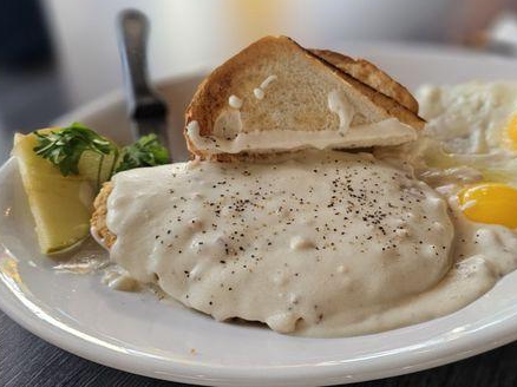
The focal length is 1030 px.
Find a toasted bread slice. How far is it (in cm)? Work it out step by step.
Position in the image: (289, 105)
Edges: (190, 103), (421, 119)
Span in pixels = √((421 − 190)² + (119 − 103)²) = 232 px
Actual span ≈ 12.0 cm
Depth = focal length × actual span ÷ span in pixels = 1030 × 12.0 ÷ 232 = 53.3 cm
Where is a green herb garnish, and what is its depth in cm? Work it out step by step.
Position in the image: (99, 145)
Edges: (36, 146), (169, 157)
Span in pixels = √((169 − 36)² + (157 − 146)²) = 133 px
Actual span ≈ 6.9 cm
Depth = focal length × actual span ÷ span in pixels = 1030 × 6.9 ÷ 133 = 53.4 cm
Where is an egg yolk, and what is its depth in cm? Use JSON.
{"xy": [495, 204], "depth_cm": 51.8}
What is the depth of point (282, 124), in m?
0.538
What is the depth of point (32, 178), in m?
0.519
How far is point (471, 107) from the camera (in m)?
0.618
